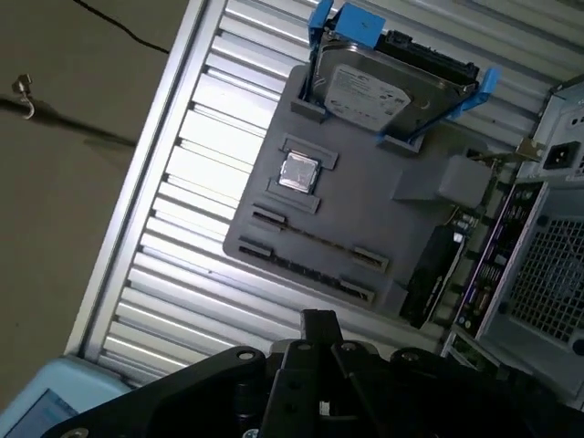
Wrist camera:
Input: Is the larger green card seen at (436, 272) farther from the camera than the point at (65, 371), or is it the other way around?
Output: The point at (65, 371).
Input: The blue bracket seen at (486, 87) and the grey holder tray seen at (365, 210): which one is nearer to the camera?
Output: The blue bracket.
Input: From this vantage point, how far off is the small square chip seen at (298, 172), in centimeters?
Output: About 35.5 cm.
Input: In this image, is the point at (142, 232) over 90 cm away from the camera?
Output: No.
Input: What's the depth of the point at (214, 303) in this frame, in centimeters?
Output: About 38.3 cm.
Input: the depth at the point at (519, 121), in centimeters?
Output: About 37.2 cm.
